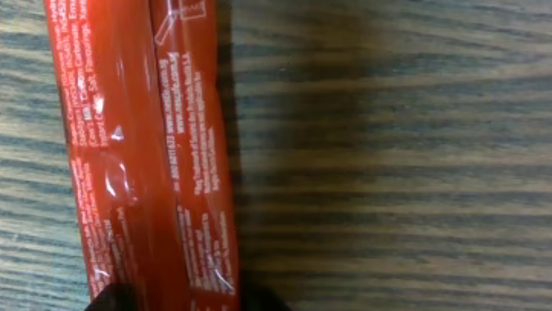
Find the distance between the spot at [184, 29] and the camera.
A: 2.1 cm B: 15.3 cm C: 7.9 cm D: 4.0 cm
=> C
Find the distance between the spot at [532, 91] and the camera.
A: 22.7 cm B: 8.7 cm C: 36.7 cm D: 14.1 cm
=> B
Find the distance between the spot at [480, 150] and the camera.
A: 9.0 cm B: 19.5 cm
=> A
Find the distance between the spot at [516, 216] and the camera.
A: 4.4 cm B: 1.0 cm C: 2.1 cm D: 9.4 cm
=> D
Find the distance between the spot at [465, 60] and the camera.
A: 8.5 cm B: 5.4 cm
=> A
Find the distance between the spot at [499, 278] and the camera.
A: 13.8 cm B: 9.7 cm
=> B
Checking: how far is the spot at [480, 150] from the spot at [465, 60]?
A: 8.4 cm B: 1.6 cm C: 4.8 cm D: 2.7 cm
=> B
